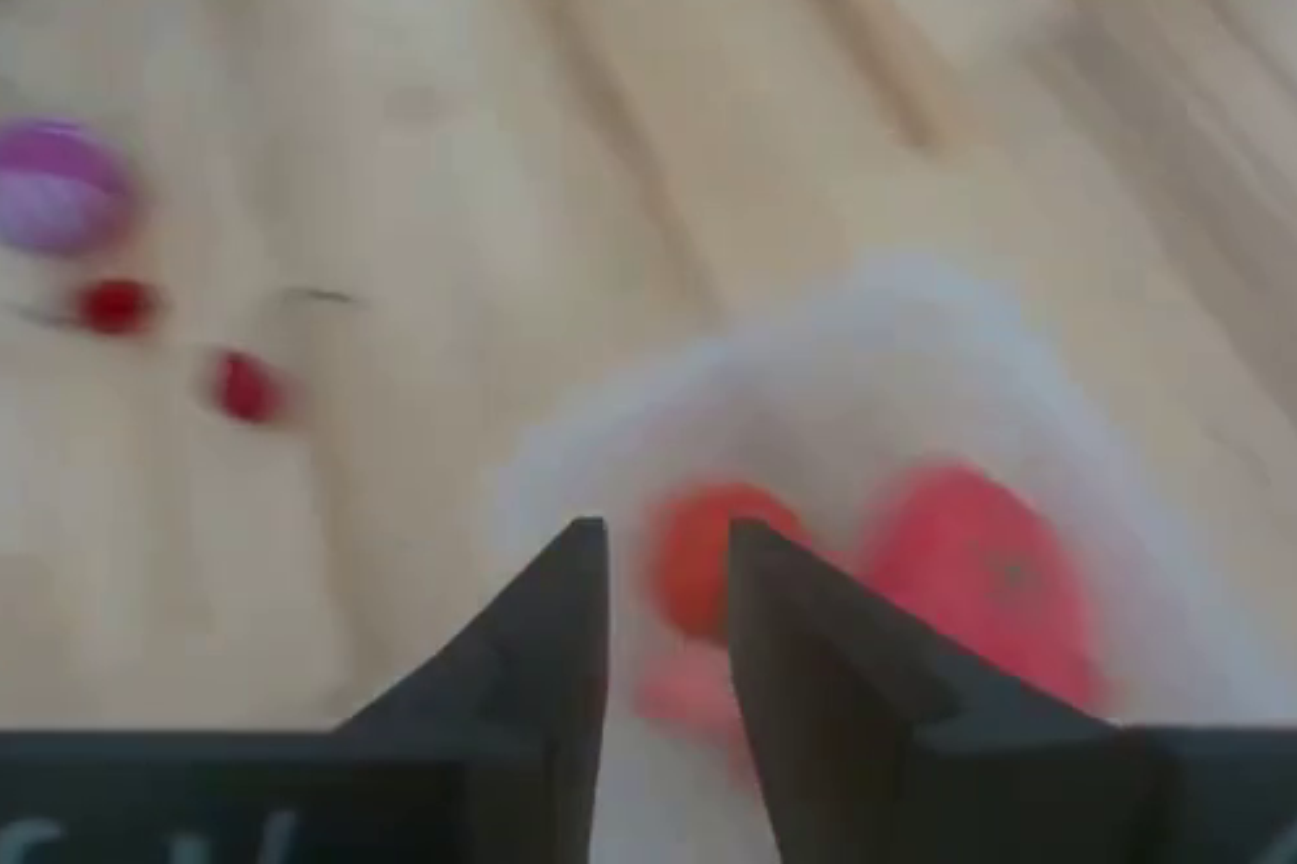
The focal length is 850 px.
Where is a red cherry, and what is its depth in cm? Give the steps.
Location: (246, 379)
Opposite edges: (214, 377), (283, 400)
Apparent span = √((283 - 214)² + (400 - 377)²) = 73 px
Physical span ≈ 2.3 cm
Depth = focal length × physical span / apparent span = 850 × 2.3 / 73 = 26.8 cm
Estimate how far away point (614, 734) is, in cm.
21.8
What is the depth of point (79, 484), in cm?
29.8
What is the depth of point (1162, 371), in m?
0.211
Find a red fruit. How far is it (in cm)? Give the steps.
Location: (692, 520)
Opposite edges: (660, 607), (764, 490)
Apparent span = √((764 - 660)² + (607 - 490)²) = 157 px
Physical span ≈ 3.7 cm
Depth = focal length × physical span / apparent span = 850 × 3.7 / 157 = 20.0 cm
